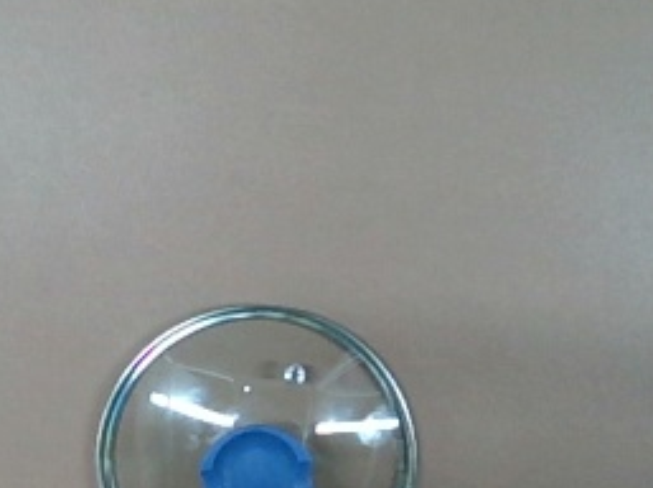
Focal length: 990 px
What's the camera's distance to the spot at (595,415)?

549 mm

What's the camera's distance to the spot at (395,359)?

538 mm

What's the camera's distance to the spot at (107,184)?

520 mm

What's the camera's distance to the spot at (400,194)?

537 mm

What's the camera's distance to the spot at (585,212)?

547 mm

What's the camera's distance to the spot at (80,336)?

519 mm

